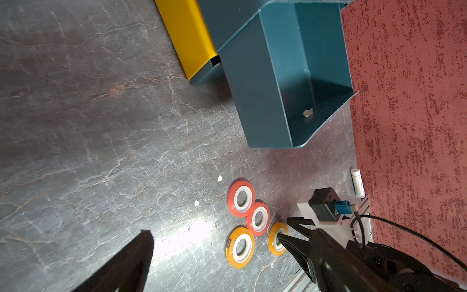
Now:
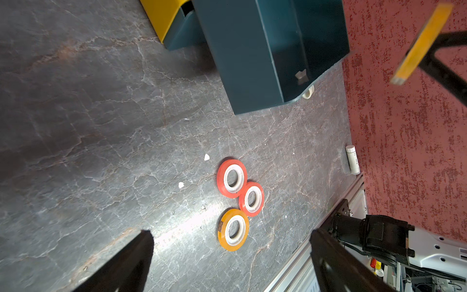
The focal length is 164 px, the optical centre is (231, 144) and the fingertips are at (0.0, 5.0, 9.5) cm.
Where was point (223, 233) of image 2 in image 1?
[231, 250]
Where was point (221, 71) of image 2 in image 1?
[238, 108]
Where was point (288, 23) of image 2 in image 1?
[297, 64]
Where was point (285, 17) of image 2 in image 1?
[295, 59]
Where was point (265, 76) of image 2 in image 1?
[277, 121]
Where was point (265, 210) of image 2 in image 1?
[270, 229]
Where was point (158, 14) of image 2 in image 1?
[189, 60]
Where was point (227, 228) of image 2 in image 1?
[235, 245]
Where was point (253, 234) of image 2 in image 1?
[258, 253]
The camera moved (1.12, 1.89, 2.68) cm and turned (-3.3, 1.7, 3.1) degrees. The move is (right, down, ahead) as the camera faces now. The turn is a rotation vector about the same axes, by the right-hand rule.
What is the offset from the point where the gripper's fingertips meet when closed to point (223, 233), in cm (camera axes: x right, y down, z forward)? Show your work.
In image 1: (231, 250)
Lens distortion: small
With the camera's turn undone = (231, 250) rotated by (3.3, -1.7, -3.1) degrees = (232, 237)
Shift in x = 232 - 223 = 9 px, too small to triangulate
Depth by eye: about 23.1 cm
Right of the camera: about -1.1 cm
Down from the camera: about 11.7 cm
From the fingertips = (right, down, depth) - fingertips = (-1.1, 11.7, 23.1) - (0.0, 5.0, 9.5) = (-1.1, 6.7, 13.6) cm
Would the fingertips close on that exact spot? no
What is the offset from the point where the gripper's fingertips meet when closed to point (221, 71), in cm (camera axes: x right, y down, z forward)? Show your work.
In image 1: (238, 108)
Lens distortion: small, but non-square pixels can throw off triangulation
Depth by eye: about 15.0 cm
Right of the camera: about -1.0 cm
Down from the camera: about -6.3 cm
From the fingertips = (right, down, depth) - fingertips = (-1.0, -6.3, 15.0) - (0.0, 5.0, 9.5) = (-1.0, -11.3, 5.5) cm
Would the fingertips close on that exact spot? no
